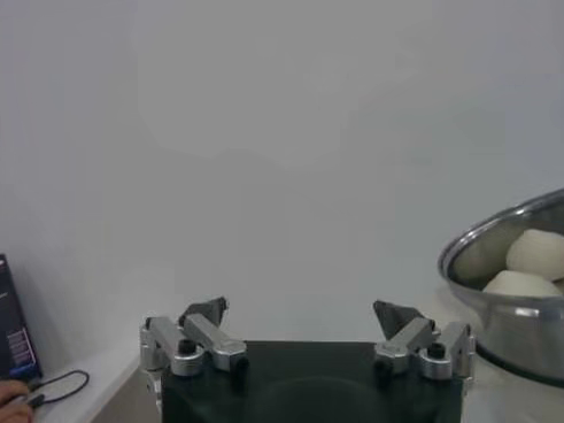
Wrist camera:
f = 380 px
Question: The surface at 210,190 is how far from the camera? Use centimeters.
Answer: 71.9

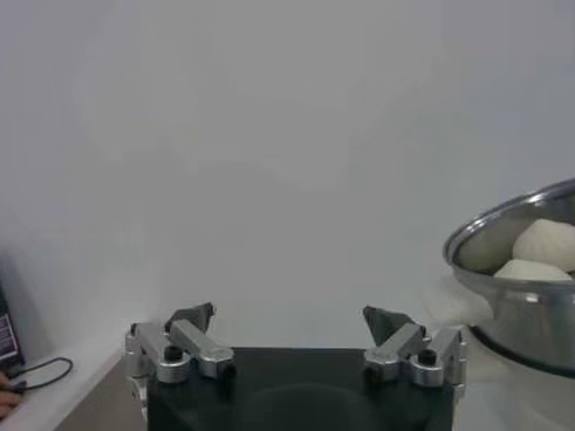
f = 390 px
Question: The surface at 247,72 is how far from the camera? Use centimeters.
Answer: 67.7

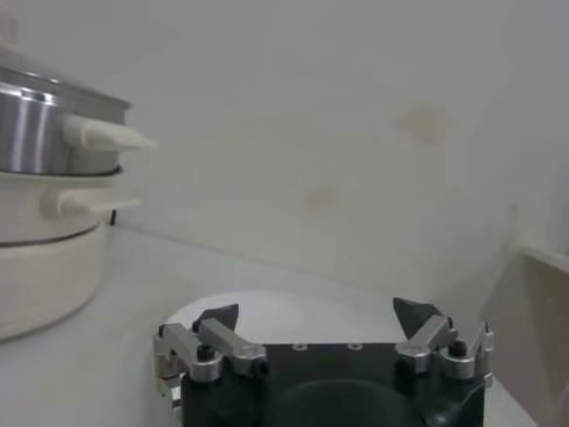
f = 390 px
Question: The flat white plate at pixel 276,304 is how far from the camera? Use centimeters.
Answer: 49.5

